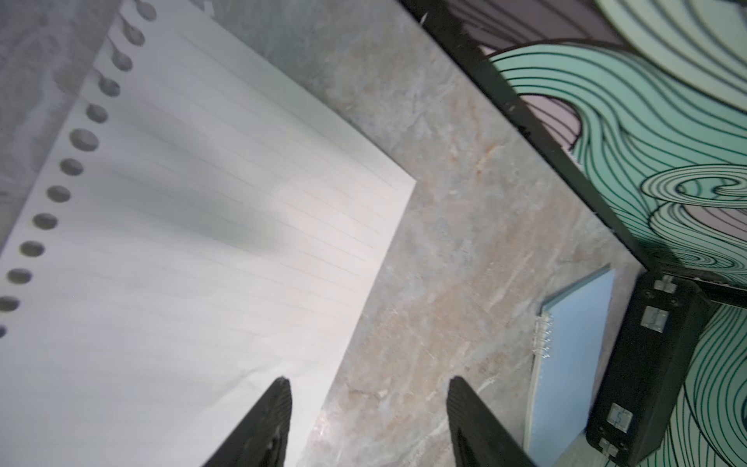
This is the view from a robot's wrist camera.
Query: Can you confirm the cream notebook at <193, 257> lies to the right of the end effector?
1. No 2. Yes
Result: 1.
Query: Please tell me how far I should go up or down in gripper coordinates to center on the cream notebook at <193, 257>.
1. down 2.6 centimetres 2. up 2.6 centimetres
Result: 2.
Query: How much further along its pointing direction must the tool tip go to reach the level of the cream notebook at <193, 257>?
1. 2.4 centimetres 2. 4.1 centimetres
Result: 2.
